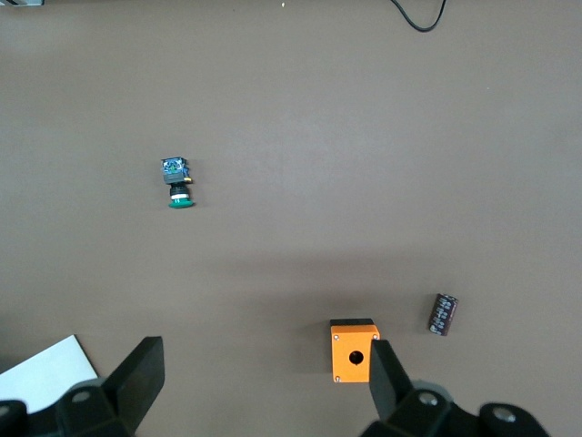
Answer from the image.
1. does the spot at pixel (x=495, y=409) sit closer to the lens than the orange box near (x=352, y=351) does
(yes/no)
yes
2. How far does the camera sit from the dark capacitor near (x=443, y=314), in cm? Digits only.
56.0
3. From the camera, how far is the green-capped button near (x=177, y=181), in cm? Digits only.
56.3
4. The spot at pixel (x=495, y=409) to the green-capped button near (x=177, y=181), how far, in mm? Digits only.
536
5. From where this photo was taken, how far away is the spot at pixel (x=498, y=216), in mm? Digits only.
569
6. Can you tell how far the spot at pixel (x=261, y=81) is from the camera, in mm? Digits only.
572
